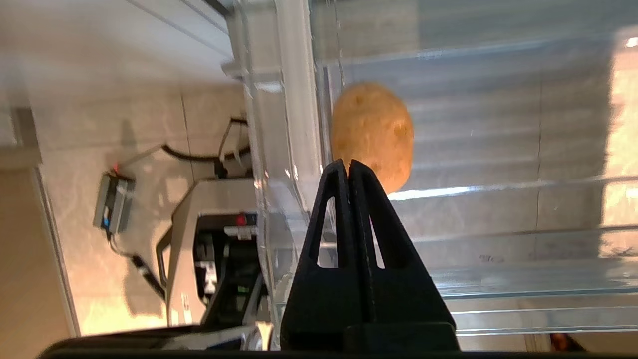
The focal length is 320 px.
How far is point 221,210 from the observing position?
3.449 feet

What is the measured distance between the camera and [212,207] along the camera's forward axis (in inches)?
41.89

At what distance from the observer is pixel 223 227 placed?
3.418ft

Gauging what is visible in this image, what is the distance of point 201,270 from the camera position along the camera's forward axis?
1.08 metres

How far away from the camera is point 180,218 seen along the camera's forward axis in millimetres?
1104

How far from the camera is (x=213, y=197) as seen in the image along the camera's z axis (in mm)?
1067

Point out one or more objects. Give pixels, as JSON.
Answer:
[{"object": "potato", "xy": [373, 135]}]
